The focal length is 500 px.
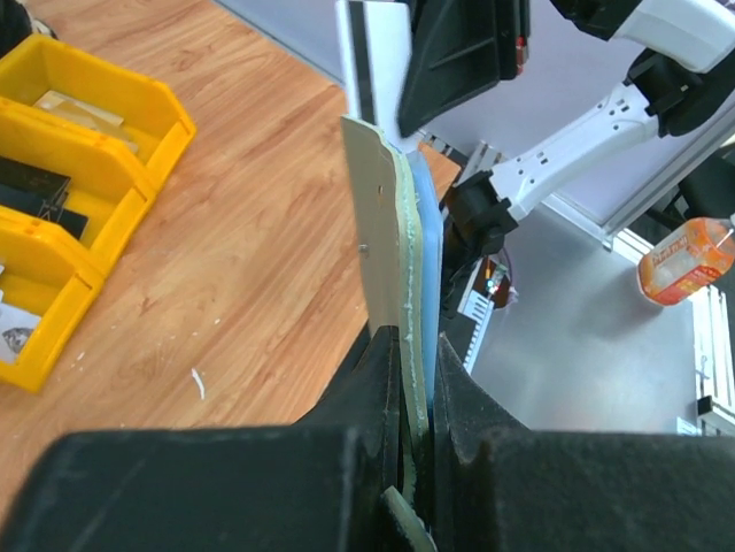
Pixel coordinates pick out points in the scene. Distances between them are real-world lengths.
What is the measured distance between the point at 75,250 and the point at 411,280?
459 mm

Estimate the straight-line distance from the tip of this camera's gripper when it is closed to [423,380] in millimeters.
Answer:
46

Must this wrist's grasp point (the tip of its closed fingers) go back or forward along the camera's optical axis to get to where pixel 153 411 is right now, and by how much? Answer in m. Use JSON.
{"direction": "forward", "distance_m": 0.334}

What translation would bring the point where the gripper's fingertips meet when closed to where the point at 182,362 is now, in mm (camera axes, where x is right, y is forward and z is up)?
(-200, 368, -67)

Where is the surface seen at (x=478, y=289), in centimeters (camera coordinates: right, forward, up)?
(16.1, 70.5, -1.9)

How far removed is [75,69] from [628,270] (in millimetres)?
879

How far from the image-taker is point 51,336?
0.45m

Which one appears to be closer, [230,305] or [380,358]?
[380,358]

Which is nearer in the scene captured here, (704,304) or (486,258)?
(486,258)

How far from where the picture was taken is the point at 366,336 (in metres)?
0.60

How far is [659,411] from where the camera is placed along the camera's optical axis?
700mm

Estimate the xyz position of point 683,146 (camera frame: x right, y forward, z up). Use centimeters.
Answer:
(50.6, 74.0, 20.7)

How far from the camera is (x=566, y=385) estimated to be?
2.183 ft

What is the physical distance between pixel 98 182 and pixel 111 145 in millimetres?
53

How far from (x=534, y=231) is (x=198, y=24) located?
63.6cm

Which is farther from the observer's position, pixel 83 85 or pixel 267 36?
pixel 267 36

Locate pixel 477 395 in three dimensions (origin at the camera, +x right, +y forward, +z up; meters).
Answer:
(0.021, 0.095, -0.023)

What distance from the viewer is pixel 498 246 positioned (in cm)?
62.0

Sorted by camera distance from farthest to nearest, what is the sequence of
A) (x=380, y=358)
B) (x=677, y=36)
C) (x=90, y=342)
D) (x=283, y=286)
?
(x=283, y=286)
(x=90, y=342)
(x=677, y=36)
(x=380, y=358)

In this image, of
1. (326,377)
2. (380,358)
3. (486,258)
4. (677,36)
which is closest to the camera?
(380,358)

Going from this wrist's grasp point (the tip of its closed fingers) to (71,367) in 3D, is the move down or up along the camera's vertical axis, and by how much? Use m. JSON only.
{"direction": "down", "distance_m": 0.064}

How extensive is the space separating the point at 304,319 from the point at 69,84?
1.278ft

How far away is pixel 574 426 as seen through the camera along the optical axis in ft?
2.08

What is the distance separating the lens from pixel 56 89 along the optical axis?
62.7 centimetres

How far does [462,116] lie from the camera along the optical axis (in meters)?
0.90

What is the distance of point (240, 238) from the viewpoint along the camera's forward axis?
2.031 ft

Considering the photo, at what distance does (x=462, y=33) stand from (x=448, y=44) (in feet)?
0.04
